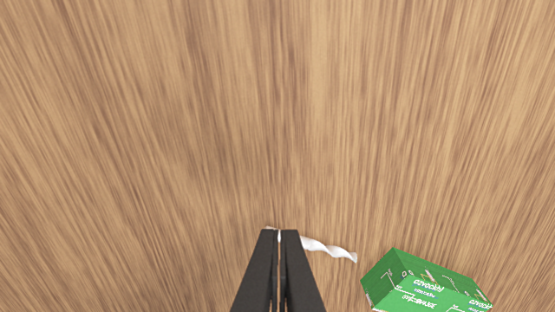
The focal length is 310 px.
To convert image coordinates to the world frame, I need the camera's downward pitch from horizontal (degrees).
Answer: 59°
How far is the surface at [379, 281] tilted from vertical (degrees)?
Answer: 0°
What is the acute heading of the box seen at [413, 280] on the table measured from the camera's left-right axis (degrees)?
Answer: 31°
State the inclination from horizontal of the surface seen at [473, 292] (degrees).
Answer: 90°
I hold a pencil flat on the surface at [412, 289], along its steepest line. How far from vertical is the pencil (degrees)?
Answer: 90°
